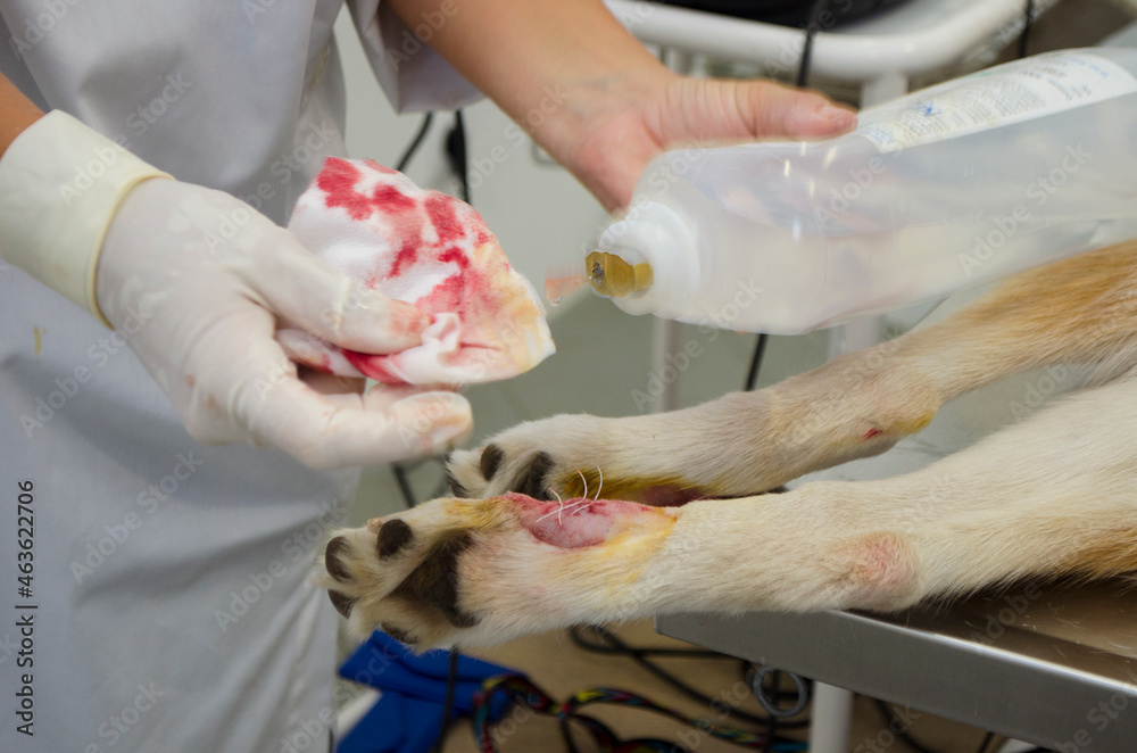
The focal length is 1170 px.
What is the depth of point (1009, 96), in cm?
40.6
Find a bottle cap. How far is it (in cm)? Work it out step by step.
Position in the image: (646, 262)
Endpoints: (645, 201), (647, 313)
Size in pixels = sqrt((647 - 645)^2 + (313 - 201)^2) = 112 px
True size: about 3.7 cm
Distance from the camera = focal length * true size / size in pixels = 1170 * 3.7 / 112 = 38.7 cm
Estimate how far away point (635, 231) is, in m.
0.38
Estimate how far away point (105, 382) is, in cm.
46.1
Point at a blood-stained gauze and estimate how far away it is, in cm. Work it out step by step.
Position in the image: (420, 276)
Endpoints: (308, 188), (526, 370)
Size in pixels = sqrt((526 - 308)^2 + (370 - 188)^2) = 284 px
True size: about 8.7 cm
Distance from the camera = focal length * true size / size in pixels = 1170 * 8.7 / 284 = 35.8 cm
